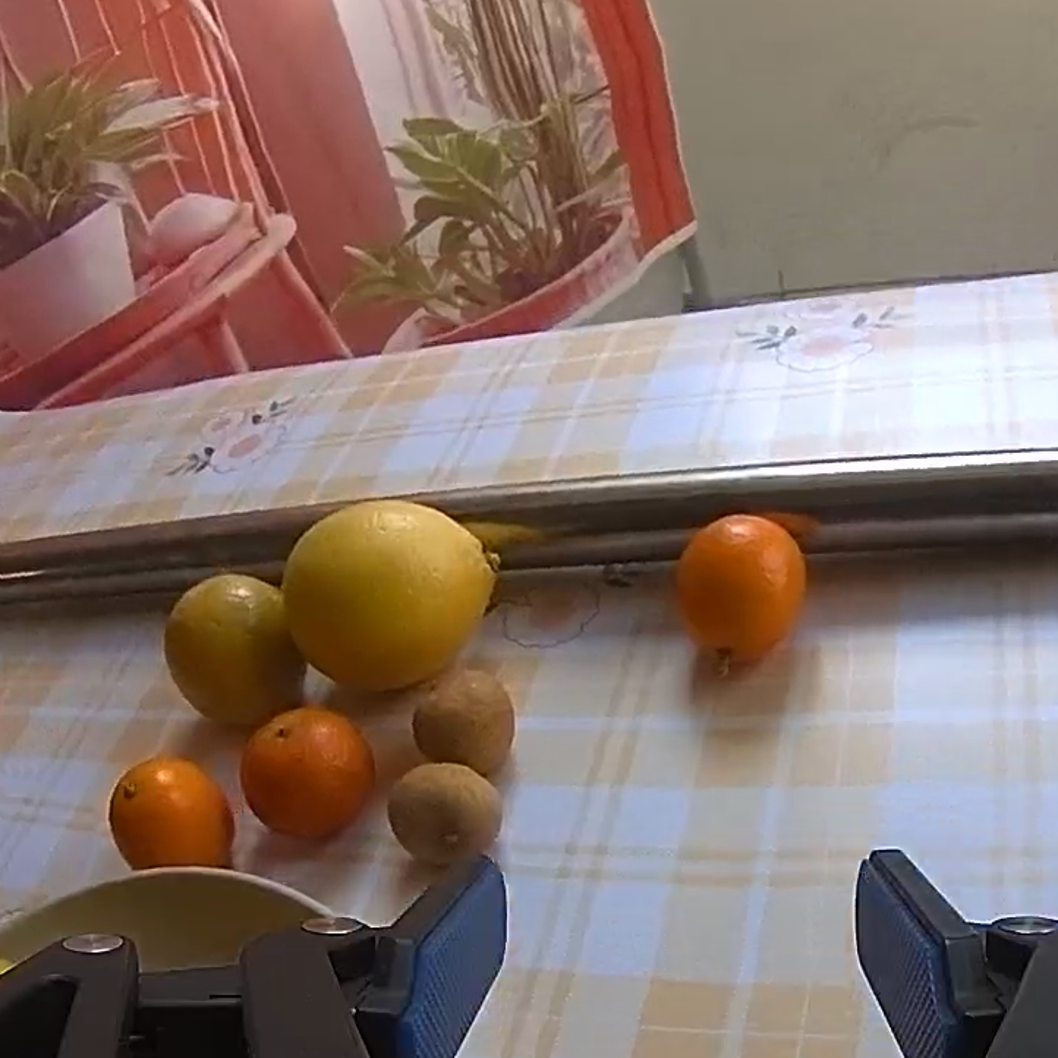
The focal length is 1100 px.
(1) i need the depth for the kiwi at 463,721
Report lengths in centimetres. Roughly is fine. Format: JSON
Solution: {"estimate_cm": 29}
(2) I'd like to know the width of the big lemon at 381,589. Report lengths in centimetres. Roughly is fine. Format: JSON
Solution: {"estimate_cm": 6}
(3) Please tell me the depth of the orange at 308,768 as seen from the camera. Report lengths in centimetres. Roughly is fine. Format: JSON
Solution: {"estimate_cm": 28}
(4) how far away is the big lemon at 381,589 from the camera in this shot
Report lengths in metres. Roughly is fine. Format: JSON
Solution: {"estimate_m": 0.31}
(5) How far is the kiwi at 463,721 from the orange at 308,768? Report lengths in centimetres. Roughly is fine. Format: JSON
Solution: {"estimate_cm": 5}
